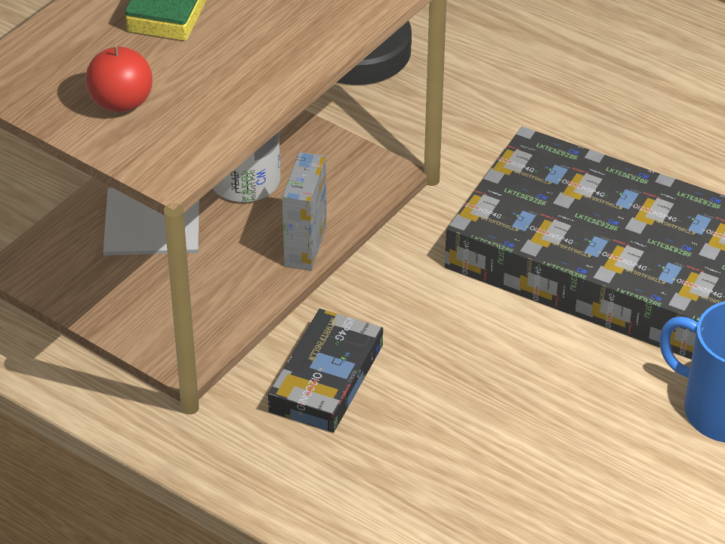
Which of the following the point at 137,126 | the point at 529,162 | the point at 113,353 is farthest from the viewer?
the point at 529,162

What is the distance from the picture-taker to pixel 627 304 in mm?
2001

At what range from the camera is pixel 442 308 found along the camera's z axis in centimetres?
205.5

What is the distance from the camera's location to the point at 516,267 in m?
2.04

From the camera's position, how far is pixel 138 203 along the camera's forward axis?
2.14 metres

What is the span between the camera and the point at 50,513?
2834 millimetres

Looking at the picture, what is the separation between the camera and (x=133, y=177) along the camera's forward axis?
5.939 feet

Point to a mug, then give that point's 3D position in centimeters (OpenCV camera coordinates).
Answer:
(702, 369), at (31.0, 8.9, 189.2)

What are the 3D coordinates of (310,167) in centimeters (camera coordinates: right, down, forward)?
(-5.2, -10.3, 204.0)

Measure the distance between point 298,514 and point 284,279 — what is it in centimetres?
28.8

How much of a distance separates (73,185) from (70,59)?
0.28 meters

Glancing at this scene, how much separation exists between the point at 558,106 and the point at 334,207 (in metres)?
0.30

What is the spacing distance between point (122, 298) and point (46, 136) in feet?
0.82

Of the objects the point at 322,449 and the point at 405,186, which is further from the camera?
the point at 405,186

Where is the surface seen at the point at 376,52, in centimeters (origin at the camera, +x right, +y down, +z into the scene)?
(1.5, -24.1, 228.4)

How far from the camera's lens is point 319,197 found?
2.06 m

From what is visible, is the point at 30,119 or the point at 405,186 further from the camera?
the point at 405,186

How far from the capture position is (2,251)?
209.3 cm
